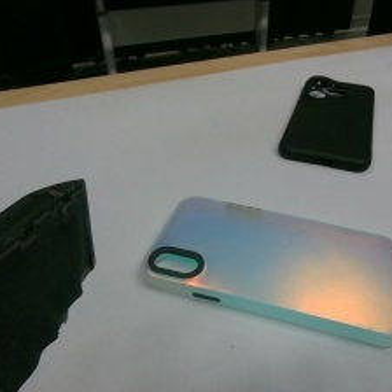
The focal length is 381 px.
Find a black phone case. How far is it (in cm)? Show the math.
Location: (328, 125)
Edges: (293, 115), (372, 130)
Size in pixels = √((372 - 293)² + (130 - 115)²) = 80 px
True size ≈ 7.4 cm
Depth = focal length · true size / size in pixels = 381 · 7.4 / 80 = 35.2 cm
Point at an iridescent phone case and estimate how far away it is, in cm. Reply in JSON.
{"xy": [278, 266], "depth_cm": 21.9}
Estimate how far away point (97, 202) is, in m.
0.271
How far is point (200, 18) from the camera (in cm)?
177.4
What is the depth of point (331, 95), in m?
0.402
